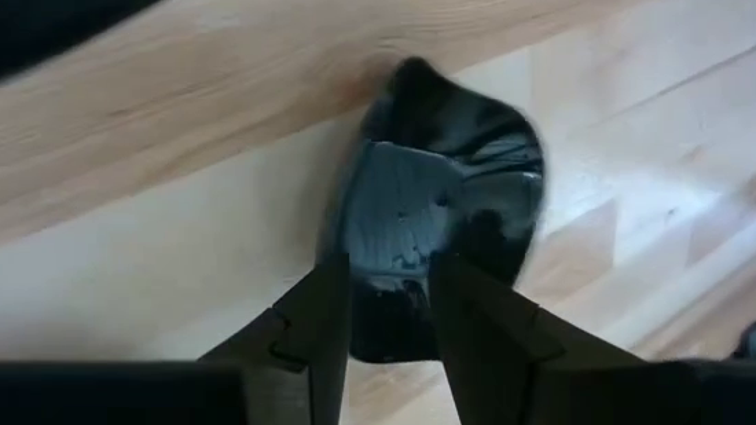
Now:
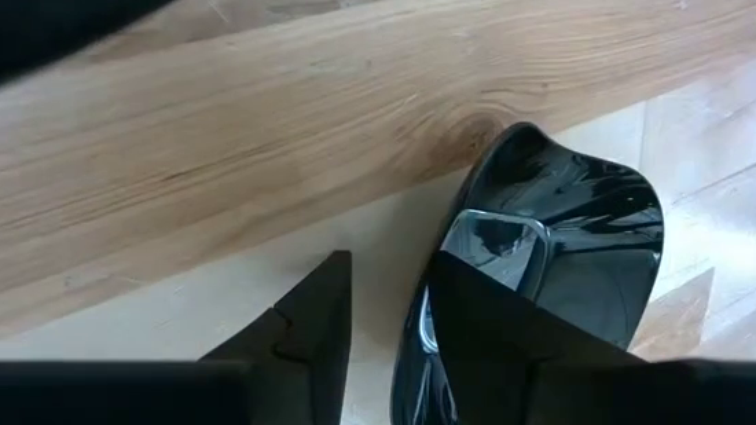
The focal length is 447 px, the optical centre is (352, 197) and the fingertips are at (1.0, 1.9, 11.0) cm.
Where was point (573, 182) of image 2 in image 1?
[464, 116]
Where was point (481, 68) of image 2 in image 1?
[374, 18]
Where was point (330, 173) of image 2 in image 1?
[252, 109]
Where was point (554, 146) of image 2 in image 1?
[446, 84]
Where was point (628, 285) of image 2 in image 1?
[508, 204]
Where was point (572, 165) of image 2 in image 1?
[460, 97]
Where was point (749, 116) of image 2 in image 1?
[631, 58]
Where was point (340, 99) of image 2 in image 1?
[250, 47]
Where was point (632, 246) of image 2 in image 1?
[505, 169]
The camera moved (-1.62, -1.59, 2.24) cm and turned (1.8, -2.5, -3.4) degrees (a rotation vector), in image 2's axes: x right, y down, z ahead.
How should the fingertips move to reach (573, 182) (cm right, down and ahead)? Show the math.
Match in image 1: (464, 116)
Lens distortion: small
Corrected for the turn = (464, 116) rotated by (-1.8, 2.5, 3.4) degrees = (489, 137)
Disparity in x = 489 − 573 = -84 px
Pixels from centre = 489 − 352 = 137 px
Depth = (focal length × move right − pixels from centre × move ahead) / disparity = (447 × (-1.62) − 137 × 2.24) / (-84) = (-724.14 − 306.88) / (-84) = -1031.02 / (-84) = 12.3 cm
Right of the camera = (x − centre x) × depth / focal length = (573 − 352) × 12.3 / 447 = 6.1 cm
Down from the camera = (y − centre y) × depth / focal length = (182 − 197) × 12.3 / 447 = -0.4 cm
From the fingertips = (right, down, depth) − fingertips = (6.1, -0.4, 12.3) − (1.0, 1.9, 11.0) = (5.1, -2.3, 1.3) cm
Is that point where the fingertips would close? no
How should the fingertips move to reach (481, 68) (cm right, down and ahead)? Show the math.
Match in image 1: (374, 18)
Lens distortion: small
Corrected for the turn = (374, 18) rotated by (-1.8, 2.5, 3.4) degrees = (403, 36)
Disparity in x = 403 − 481 = -78 px
Pixels from centre = 403 − 352 = 51 px
Depth = (focal length × move right − pixels from centre × move ahead) / disparity = (447 × (-1.62) − 51 × 2.24) / (-78) = (-724.14 − 114.24) / (-78) = -838.38 / (-78) = 10.7 cm
Right of the camera = (x − centre x) × depth / focal length = (481 − 352) × 10.7 / 447 = 3.1 cm
Down from the camera = (y − centre y) × depth / focal length = (68 − 197) × 10.7 / 447 = -3.1 cm
From the fingertips = (right, down, depth) − fingertips = (3.1, -3.1, 10.7) − (1.0, 1.9, 11.0) = (2.1, -5.0, -0.3) cm
Is that point where the fingertips would close? no
